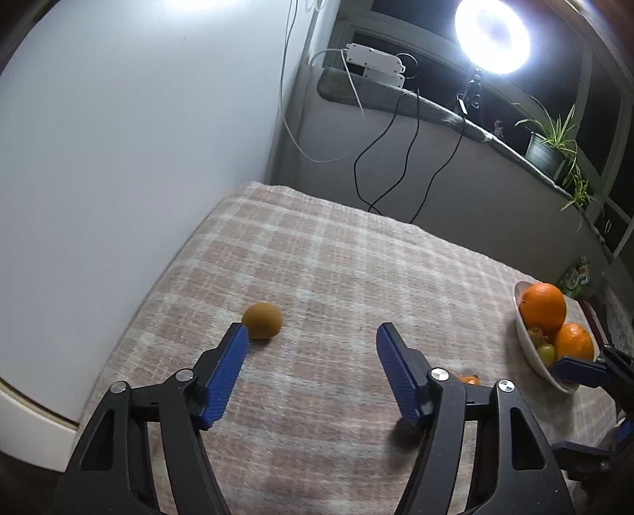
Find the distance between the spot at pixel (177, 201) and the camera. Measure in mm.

About 194 millimeters from the camera.

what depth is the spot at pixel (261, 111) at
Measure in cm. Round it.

About 33 centimeters from the camera.

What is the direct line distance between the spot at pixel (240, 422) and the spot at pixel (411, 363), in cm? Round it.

Close to 10 centimeters.

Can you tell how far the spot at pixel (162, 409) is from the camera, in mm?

Maybe 61 millimeters.

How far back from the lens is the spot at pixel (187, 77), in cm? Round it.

Roughly 13 centimeters.

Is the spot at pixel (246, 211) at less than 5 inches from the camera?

No.

